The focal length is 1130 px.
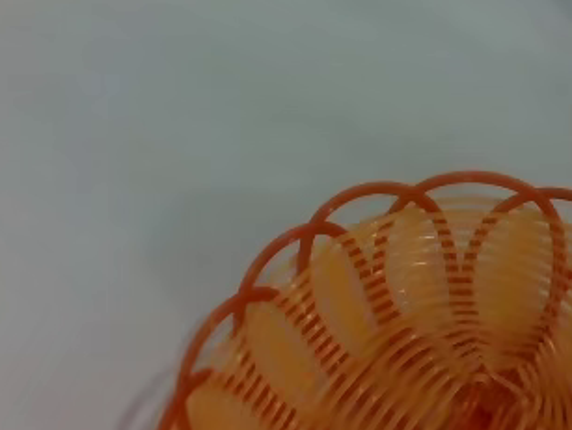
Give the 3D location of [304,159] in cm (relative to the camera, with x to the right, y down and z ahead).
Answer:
(0.6, -1.9, 39.0)

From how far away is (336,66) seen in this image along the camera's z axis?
423mm

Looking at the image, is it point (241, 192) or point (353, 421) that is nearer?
point (353, 421)

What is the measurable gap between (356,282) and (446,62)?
13.9cm

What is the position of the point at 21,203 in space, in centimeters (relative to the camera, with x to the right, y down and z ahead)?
(-8.2, -0.4, 35.7)

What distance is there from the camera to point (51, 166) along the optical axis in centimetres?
36.8

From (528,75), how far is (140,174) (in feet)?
0.531

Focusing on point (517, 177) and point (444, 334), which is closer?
point (444, 334)

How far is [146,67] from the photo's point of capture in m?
0.404

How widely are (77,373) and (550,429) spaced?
133mm

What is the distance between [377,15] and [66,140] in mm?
139

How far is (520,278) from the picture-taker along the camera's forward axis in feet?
1.093

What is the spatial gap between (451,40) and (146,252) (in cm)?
16.3

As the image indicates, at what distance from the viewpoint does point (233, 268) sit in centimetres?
35.5

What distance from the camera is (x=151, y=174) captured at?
37.3 cm

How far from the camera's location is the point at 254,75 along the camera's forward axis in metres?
0.411

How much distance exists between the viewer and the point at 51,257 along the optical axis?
1.135ft

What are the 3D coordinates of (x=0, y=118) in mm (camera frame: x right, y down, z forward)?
(-94, -32, 378)

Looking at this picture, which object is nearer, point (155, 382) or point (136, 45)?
point (155, 382)

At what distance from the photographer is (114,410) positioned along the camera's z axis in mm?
318

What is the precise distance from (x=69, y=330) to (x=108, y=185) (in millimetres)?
56
